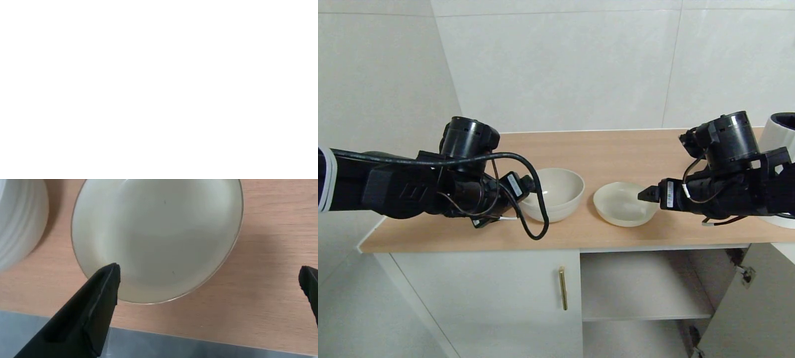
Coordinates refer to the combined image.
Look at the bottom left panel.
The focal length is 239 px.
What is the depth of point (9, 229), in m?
0.175
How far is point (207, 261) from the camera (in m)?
0.188
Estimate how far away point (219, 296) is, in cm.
17.7
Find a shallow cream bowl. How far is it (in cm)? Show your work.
Location: (157, 223)
Opposite edges: (71, 225), (240, 225)
Span in the image = 240 − 71 = 169 px
Physical span ≈ 13.5 cm
Distance = focal length × physical span / span in the image = 239 × 13.5 / 169 = 19.1 cm
